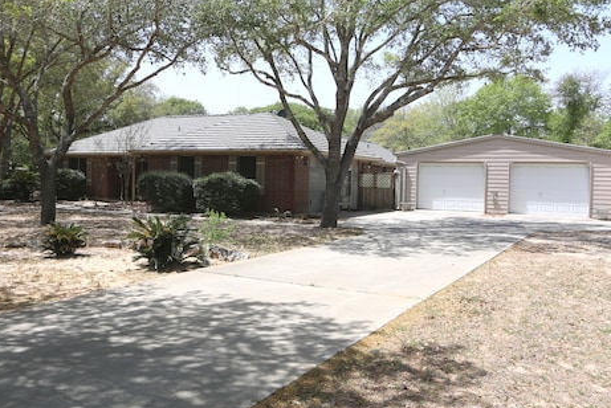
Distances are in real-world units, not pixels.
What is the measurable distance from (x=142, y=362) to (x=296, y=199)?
15404 millimetres

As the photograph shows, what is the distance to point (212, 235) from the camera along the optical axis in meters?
9.49

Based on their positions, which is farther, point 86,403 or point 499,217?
point 499,217

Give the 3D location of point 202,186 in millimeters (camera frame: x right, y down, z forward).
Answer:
(-3841, -672, 19154)

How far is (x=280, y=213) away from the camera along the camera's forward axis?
19376 mm

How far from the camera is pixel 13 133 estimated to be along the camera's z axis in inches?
1338

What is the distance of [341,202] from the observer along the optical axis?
22543 mm

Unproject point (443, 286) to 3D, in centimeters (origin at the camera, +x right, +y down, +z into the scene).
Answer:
(193, 115, 739)

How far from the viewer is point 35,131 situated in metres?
13.9

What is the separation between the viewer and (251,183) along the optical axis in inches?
751

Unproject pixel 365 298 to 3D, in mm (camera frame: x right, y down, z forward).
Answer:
(750, 1191, 6655)

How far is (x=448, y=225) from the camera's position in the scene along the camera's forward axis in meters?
16.9

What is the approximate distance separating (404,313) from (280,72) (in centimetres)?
1193

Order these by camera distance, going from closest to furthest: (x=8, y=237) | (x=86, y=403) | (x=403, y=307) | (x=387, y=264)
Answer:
(x=86, y=403), (x=403, y=307), (x=387, y=264), (x=8, y=237)

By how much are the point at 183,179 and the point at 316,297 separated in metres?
14.2

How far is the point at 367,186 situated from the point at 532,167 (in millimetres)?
7037

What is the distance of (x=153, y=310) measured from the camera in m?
5.90

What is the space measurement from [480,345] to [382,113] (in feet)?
35.7

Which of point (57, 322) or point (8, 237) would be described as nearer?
point (57, 322)

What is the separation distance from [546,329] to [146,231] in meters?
6.13

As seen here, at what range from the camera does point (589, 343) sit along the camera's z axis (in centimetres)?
496

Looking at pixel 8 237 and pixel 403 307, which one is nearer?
pixel 403 307

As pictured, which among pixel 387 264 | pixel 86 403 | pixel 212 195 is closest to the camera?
pixel 86 403
